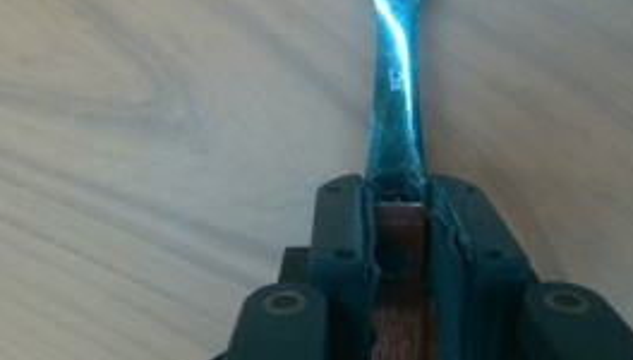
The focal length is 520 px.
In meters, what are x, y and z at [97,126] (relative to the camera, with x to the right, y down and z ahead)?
(-0.054, -0.013, 0.133)

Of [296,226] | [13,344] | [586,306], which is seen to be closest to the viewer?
[586,306]

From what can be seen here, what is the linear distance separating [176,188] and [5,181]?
50 mm

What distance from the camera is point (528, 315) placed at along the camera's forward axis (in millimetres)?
65

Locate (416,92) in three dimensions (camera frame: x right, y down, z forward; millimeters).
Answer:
(19, -17, 100)

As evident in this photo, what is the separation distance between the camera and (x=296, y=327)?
0.065 metres

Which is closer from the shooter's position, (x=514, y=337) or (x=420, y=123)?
(x=514, y=337)

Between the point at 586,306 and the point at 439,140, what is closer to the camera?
the point at 586,306

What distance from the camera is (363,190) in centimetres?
9.0

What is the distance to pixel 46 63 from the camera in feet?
0.440

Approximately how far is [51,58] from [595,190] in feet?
0.427

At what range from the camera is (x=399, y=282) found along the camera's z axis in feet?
0.297

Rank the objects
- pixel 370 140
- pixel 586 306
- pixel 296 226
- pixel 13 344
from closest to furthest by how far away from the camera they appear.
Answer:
1. pixel 586 306
2. pixel 370 140
3. pixel 296 226
4. pixel 13 344

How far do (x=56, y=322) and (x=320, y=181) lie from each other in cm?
8.6

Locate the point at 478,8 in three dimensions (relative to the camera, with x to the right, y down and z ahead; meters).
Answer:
(0.033, -0.035, 0.103)

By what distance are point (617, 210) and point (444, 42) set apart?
4.9 cm

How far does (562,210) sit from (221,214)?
77 mm

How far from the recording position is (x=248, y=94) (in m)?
0.121

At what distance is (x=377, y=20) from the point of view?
93mm

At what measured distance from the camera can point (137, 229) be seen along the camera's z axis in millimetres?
135

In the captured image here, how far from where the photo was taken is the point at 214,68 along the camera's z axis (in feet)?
0.400

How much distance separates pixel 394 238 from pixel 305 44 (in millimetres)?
50

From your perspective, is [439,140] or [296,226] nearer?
[439,140]
